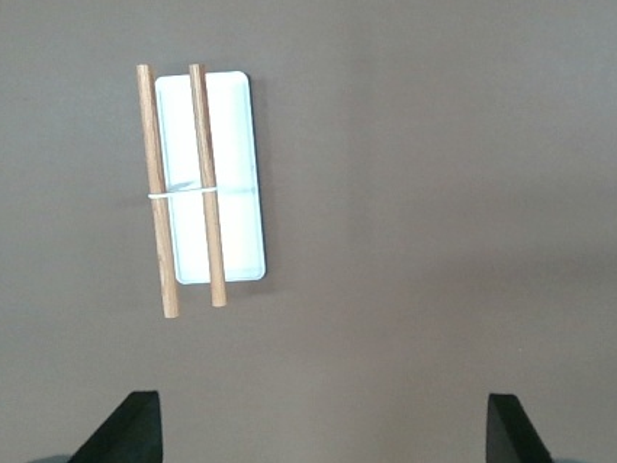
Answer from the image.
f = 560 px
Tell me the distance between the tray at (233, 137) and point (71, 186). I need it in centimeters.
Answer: 20.6 centimeters
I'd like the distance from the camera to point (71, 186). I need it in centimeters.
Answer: 69.1 centimeters
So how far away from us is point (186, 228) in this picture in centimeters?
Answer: 63.0 centimeters
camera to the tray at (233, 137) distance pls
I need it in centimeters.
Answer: 64.9 centimeters
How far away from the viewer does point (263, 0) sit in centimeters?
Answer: 63.6 centimeters
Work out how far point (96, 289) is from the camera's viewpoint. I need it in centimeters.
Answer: 70.9 centimeters
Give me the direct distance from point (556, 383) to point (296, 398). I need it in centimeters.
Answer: 32.3 centimeters
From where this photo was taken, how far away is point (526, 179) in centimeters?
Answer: 64.0 centimeters
